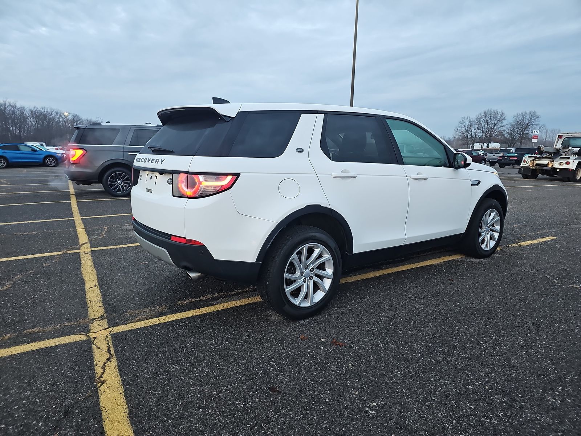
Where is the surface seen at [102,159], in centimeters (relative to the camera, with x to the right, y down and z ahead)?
(-494, -154, 959)

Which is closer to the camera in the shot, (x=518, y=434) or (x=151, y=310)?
(x=518, y=434)

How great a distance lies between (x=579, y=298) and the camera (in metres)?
3.54

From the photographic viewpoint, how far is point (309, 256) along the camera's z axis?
308 cm

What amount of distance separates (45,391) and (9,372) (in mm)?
389

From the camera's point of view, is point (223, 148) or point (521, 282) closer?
point (223, 148)

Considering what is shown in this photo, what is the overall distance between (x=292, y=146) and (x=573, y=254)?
14.5 feet

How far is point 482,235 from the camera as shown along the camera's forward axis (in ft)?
15.3

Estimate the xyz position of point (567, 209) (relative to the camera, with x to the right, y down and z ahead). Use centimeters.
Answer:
(673, -22, 887)

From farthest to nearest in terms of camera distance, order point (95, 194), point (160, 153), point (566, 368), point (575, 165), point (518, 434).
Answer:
1. point (575, 165)
2. point (95, 194)
3. point (160, 153)
4. point (566, 368)
5. point (518, 434)

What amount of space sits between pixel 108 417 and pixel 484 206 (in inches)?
173

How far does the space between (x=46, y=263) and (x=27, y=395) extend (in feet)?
9.02

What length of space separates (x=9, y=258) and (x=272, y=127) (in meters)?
3.96

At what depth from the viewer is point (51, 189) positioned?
1155 centimetres

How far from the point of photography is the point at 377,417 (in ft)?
6.60

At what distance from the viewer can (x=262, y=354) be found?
8.48 feet

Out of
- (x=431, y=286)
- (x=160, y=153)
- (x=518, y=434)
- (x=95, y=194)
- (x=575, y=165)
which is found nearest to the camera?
(x=518, y=434)

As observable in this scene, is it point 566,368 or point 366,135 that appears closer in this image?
point 566,368

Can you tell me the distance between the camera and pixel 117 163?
9805 millimetres

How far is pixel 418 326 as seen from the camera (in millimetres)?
2986

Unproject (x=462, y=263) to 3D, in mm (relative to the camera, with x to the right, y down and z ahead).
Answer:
(2146, 568, 4551)

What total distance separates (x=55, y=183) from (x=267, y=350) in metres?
13.9

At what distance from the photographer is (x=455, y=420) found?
1.99 m
